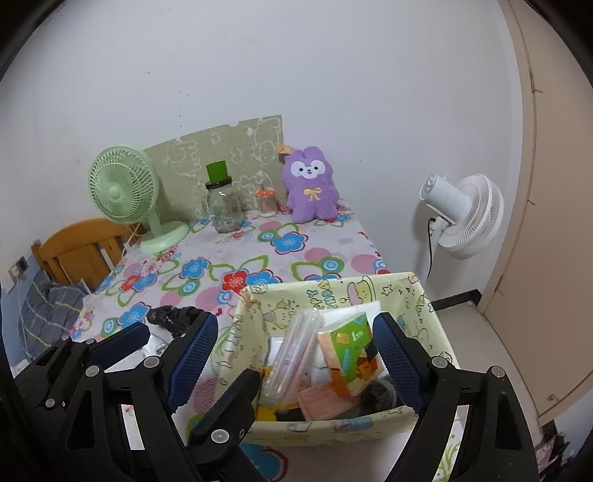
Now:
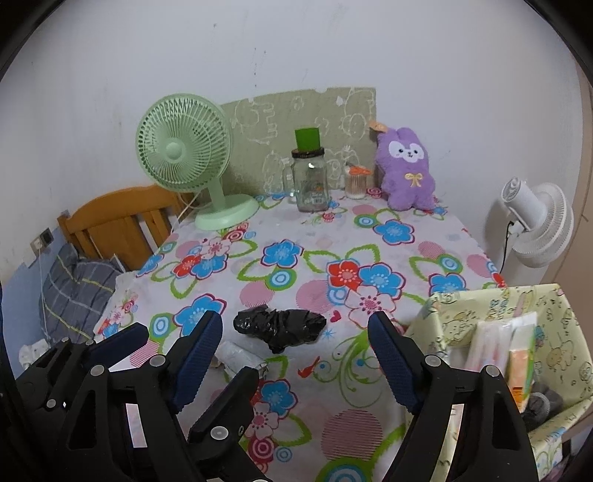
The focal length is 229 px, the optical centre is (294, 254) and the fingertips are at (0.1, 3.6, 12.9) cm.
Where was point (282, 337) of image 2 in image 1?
[175, 325]
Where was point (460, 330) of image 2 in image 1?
[291, 317]
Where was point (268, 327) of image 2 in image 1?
[166, 319]
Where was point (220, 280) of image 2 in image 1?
[150, 291]
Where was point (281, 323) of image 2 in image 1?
[175, 316]
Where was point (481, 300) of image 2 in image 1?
[294, 290]
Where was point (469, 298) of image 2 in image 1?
[278, 289]
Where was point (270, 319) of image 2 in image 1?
[169, 313]
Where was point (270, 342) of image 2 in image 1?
[172, 331]
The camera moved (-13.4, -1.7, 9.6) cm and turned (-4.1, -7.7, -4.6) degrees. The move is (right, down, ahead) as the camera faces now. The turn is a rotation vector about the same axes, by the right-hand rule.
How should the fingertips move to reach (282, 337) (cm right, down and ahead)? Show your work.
In image 1: (175, 325)
Lens distortion: too large to triangulate
Depth by eye ≈ 24.0 cm
Right of the camera ≈ -1.4 cm
Down from the camera ≈ 9.1 cm
From the fingertips = (right, down, depth) - fingertips = (-1.4, 9.1, 24.0) - (0.1, 3.6, 12.9) = (-1.5, 5.5, 11.1) cm
Between the fingers? no
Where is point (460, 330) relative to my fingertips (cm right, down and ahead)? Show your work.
In image 1: (291, 317)
Lens distortion: too large to triangulate
Depth by eye ≈ 16.9 cm
Right of the camera ≈ 16.1 cm
Down from the camera ≈ 7.3 cm
From the fingertips = (right, down, depth) - fingertips = (16.1, 7.3, 16.9) - (0.1, 3.6, 12.9) = (16.0, 3.7, 4.0) cm
Between the fingers? no
